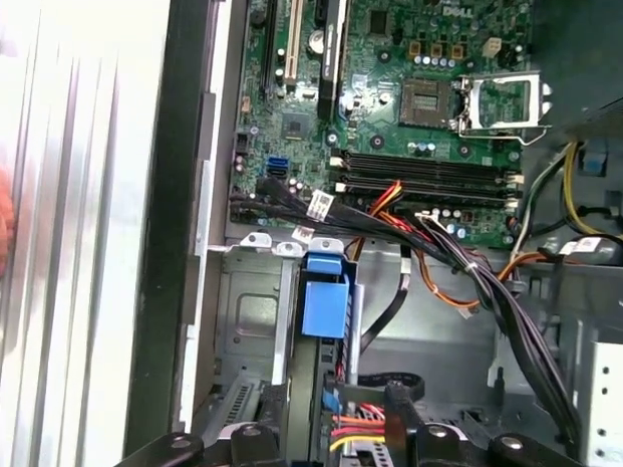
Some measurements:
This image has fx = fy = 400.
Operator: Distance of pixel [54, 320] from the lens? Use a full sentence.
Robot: From the viewpoint of this photo, pixel [54, 320] is 13.6 inches away.
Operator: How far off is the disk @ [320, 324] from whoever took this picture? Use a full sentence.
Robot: The depth of the disk @ [320, 324] is 7.6 inches.
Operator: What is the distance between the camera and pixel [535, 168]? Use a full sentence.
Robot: The camera is separated from pixel [535, 168] by 13.7 inches.
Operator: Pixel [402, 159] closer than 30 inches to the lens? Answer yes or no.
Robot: yes
